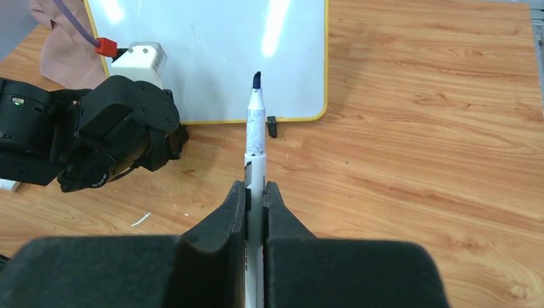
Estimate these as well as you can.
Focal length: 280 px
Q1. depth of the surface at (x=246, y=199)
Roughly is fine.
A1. About 115 millimeters.

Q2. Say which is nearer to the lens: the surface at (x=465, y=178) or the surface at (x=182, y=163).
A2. The surface at (x=465, y=178).

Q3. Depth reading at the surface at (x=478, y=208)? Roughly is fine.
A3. About 363 millimeters.

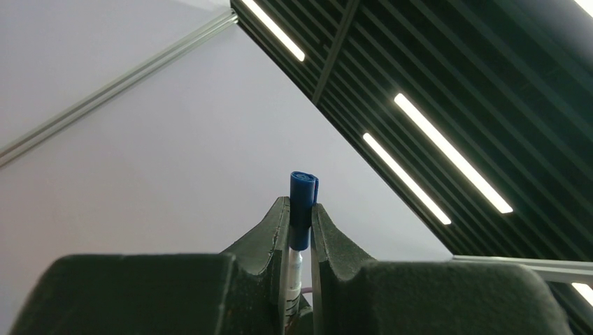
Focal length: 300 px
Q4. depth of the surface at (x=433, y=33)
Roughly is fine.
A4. About 1617 millimeters.

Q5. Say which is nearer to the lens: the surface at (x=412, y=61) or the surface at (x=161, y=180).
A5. The surface at (x=161, y=180).

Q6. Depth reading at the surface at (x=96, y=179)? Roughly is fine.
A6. About 777 millimeters.

